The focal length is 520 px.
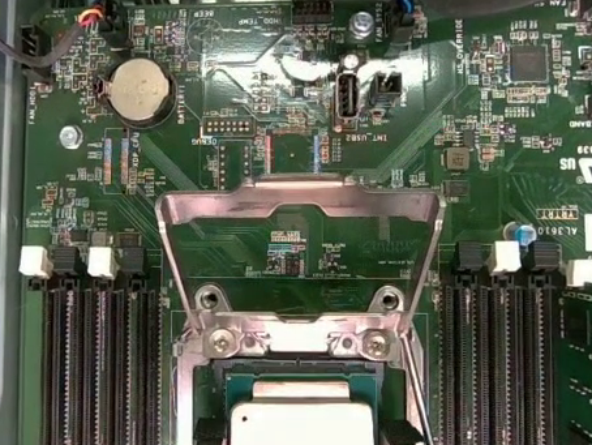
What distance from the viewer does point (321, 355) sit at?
0.512 feet

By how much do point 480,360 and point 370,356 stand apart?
0.108 ft

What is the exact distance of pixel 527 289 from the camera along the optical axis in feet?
0.507

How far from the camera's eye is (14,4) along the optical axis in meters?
0.159

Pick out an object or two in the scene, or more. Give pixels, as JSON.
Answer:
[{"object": "cpu cover", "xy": [297, 201]}]

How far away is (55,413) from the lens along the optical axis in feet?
0.518

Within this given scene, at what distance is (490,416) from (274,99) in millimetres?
117

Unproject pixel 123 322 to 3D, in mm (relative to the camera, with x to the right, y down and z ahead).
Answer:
(-54, 31, 158)

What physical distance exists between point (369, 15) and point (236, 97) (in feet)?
0.162

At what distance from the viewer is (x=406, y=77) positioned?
166mm

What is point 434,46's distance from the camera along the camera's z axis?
0.166 meters

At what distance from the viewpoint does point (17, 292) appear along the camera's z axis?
0.524 feet

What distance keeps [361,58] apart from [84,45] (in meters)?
0.091

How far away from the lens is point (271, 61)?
0.544ft

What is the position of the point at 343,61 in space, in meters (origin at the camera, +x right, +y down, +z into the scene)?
(0.014, -0.048, 0.155)
